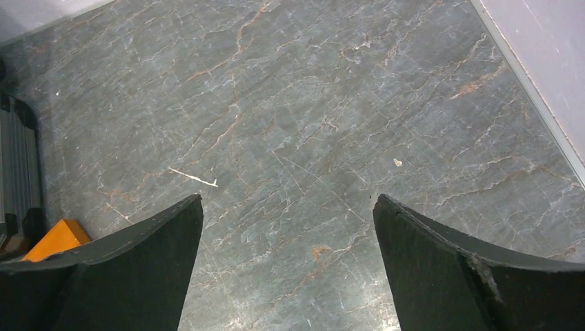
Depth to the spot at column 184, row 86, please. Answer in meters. 0.384 meters.
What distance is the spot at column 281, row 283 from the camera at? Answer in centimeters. 30.3 centimeters.
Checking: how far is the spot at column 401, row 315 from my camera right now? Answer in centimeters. 11.3 centimeters.
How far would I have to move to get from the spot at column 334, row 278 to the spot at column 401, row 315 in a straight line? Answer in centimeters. 19.1 centimeters.
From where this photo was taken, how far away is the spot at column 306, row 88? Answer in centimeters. 35.4 centimeters.
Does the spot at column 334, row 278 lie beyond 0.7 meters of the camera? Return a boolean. False
